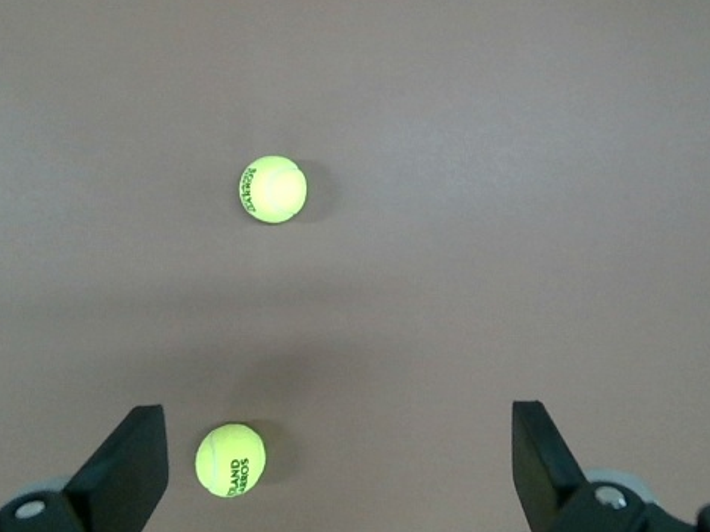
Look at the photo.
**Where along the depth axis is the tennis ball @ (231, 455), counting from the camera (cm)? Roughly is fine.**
56 centimetres

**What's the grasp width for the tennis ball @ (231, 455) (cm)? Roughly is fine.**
7 centimetres

